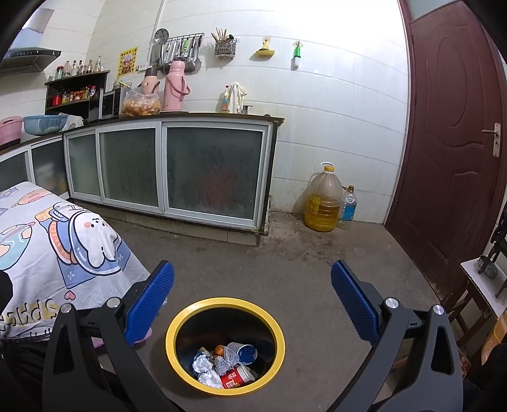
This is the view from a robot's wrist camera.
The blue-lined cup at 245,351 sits 0.468 m from the camera.
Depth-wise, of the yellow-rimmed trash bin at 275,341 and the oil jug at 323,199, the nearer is the yellow-rimmed trash bin.
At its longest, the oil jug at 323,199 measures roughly 0.539 m.
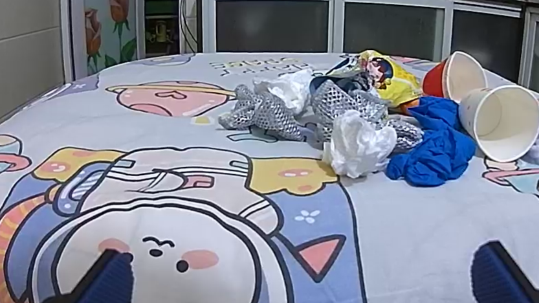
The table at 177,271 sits 0.225 m from the camera.
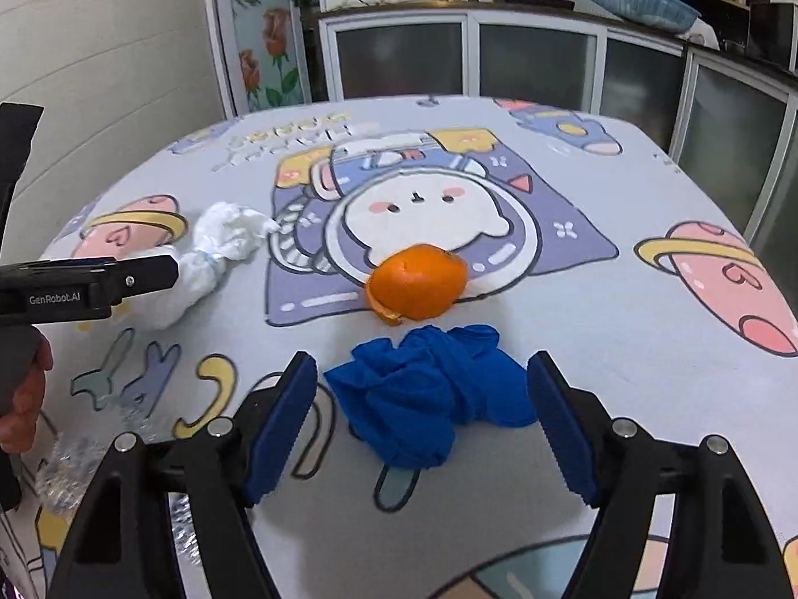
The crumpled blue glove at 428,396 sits 0.127 m from the camera.
